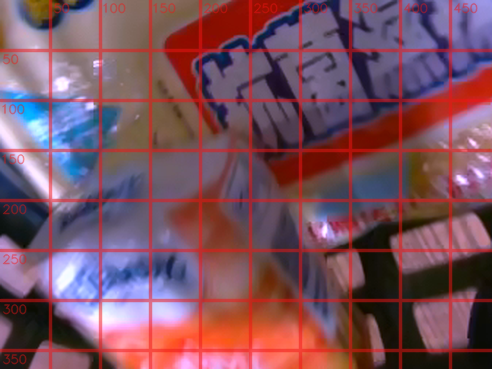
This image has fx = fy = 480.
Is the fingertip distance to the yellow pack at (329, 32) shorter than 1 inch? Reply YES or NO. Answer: NO
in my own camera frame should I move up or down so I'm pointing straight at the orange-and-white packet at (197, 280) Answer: up
